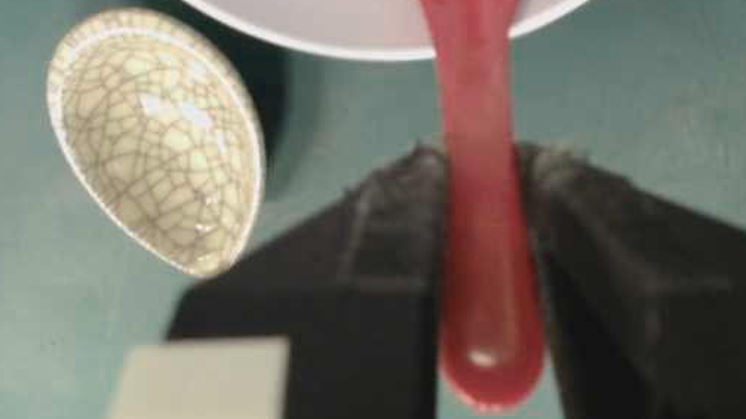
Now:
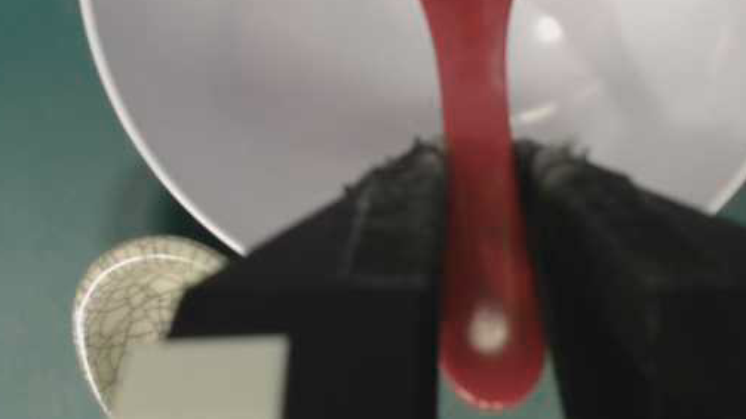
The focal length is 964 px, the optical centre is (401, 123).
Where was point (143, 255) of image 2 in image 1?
[111, 30]
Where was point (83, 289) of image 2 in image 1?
[55, 69]
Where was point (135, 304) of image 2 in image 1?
[111, 86]
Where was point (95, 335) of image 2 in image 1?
[72, 115]
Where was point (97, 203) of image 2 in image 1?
out of view
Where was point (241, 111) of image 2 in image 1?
out of view
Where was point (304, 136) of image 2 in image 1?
out of view
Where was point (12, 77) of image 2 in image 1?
out of view
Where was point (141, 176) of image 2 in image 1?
out of view
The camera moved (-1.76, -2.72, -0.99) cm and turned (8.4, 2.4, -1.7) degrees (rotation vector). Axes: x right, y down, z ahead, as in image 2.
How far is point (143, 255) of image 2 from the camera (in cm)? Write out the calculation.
Same point in image 1: (111, 30)
Lens distortion: small
Corrected for the turn = (111, 30) rotated by (-8.4, -2.4, 1.7) degrees = (68, 162)
Disparity in y = 162 - 255 = -93 px
Pixels from centre = 162 - 123 = 39 px
Depth = (focal length × move down - pixels from centre × move ahead) / disparity = (964 × (-2.72) - 39 × (-0.99)) / (-93) = (-2622.08 - (-38.61)) / (-93) = -2583.47 / (-93) = 27.8 cm
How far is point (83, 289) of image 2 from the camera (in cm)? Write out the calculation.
Same point in image 1: (55, 69)
Lens distortion: small
Corrected for the turn = (55, 69) rotated by (-8.4, -2.4, 1.7) degrees = (8, 200)
Disparity in y = 200 - 289 = -89 px
Pixels from centre = 200 - 123 = 77 px
Depth = (focal length × move down - pixels from centre × move ahead) / disparity = (964 × (-2.72) - 77 × (-0.99)) / (-89) = (-2622.08 - (-76.23)) / (-89) = -2545.85 / (-89) = 28.6 cm
